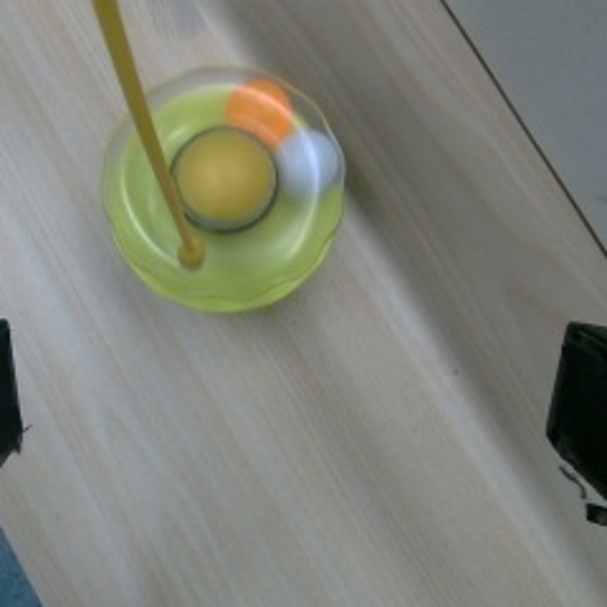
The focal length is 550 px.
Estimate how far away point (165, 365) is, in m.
0.236
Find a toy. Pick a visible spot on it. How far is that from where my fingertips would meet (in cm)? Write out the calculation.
Where the fingertips would meet: at (277, 335), depth ≈ 11.2 cm
Toy: at (223, 190), depth ≈ 18.2 cm
Ahead = object depth - fingertip depth = 18.2 - 11.2 = 7.0 cm
Right of the fingertips ≈ -1.2 cm
Down from the fingertips ≈ -4.4 cm
Straight-line distance = sqrt(ahead^2 + right^2 + down^2) = sqrt(7.0^2 + (-1.2)^2 + (-4.4)^2) = 8.4 cm
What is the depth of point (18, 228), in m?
0.244
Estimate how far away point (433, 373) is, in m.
0.231
